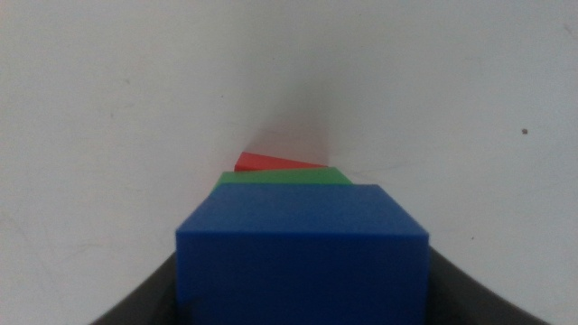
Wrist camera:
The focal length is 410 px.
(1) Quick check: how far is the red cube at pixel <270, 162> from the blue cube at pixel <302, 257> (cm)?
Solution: about 14.6 cm
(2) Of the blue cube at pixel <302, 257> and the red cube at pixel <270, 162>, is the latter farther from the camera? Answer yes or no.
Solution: yes
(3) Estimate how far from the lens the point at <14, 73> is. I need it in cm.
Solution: about 21.9 cm
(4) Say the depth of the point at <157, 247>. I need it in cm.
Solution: about 23.9 cm
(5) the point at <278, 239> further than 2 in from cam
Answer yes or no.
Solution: yes
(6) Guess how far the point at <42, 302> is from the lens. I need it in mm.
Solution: about 238 mm
